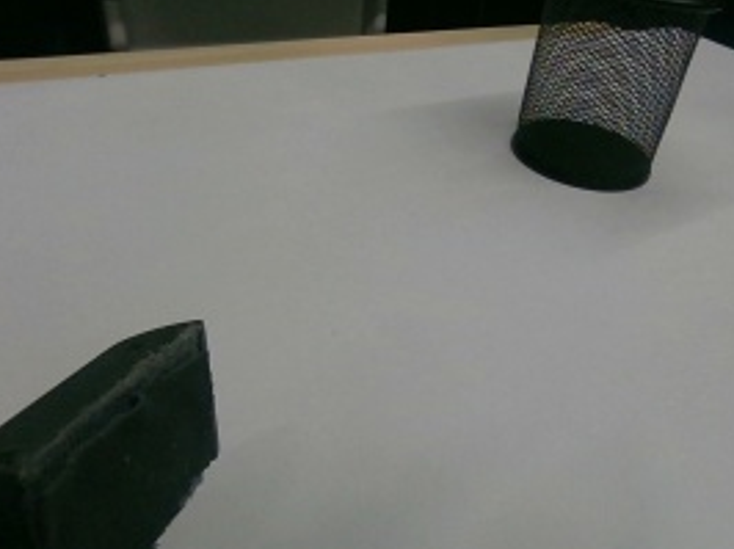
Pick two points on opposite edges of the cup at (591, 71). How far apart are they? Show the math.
Actual span ≈ 7.7 cm
Edge pixels: (533, 55), (677, 95)
Span in pixels = √((677 − 533)² + (95 − 55)²) = 149 px
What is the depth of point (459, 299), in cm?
23.7
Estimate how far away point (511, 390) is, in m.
0.203
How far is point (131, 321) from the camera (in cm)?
20.0
